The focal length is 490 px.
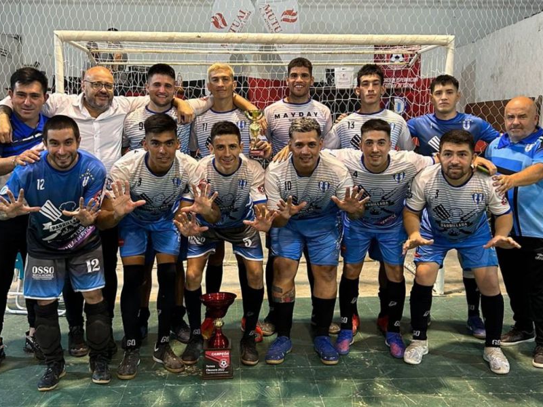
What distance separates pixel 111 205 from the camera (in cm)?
263

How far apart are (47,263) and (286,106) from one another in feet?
6.03

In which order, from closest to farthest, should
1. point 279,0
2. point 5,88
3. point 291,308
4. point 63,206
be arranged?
point 63,206
point 291,308
point 279,0
point 5,88

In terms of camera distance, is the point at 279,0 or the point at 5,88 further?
the point at 5,88

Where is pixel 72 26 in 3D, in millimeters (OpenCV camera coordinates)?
(-3083, -2747, 7485)

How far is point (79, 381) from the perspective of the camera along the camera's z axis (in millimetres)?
2701

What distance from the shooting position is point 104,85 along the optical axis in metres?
2.96

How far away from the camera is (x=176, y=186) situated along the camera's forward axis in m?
2.83

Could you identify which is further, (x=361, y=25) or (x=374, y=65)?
(x=361, y=25)

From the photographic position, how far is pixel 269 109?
11.4 feet

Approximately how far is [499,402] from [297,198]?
1520mm

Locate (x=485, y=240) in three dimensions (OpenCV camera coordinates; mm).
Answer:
(1298, 224, 2960)

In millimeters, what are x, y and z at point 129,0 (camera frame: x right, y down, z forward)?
(-2152, -3091, 7363)

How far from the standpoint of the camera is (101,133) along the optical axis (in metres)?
3.04

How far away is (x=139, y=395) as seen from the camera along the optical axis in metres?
2.55

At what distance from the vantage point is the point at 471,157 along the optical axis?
9.10 ft

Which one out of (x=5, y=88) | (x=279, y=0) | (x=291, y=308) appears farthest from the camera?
(x=5, y=88)

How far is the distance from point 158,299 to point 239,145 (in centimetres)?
103

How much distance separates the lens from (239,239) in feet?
9.74

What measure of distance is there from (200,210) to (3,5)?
6.78 meters

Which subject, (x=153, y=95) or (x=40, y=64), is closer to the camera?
(x=153, y=95)

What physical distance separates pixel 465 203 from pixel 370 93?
963 millimetres

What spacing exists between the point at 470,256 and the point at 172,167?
1.86 meters
